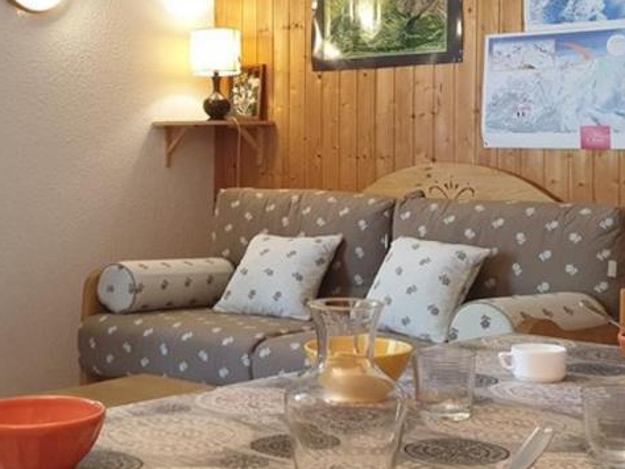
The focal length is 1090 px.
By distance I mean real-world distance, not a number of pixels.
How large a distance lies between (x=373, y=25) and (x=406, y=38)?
0.59ft

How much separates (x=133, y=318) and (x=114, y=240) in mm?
731

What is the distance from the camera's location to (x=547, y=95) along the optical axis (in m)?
4.06

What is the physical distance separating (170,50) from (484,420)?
3.80m

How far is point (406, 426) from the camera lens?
1400 mm

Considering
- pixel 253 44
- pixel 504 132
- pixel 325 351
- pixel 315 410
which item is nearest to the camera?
pixel 315 410

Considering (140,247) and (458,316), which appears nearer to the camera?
(458,316)

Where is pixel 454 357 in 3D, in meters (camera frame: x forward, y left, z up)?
(1.53, -0.19, -0.17)

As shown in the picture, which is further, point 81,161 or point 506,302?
point 81,161

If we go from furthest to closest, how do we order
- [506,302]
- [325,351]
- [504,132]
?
[504,132]
[506,302]
[325,351]

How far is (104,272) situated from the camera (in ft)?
14.1

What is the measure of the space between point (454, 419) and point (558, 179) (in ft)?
9.03

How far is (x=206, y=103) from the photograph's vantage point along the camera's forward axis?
15.9 ft

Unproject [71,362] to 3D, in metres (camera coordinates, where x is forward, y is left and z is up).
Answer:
(4.66, 1.04, -0.55)

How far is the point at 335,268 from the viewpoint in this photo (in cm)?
426

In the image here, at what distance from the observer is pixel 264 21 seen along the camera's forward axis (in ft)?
16.4

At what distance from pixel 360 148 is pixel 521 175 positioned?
0.79 metres

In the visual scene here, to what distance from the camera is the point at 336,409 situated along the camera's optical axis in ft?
3.71

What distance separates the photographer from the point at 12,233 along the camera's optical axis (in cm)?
439

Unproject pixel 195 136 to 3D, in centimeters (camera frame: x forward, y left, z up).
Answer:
(513, 56, 47)

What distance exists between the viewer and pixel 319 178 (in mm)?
4849

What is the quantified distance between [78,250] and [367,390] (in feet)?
12.1
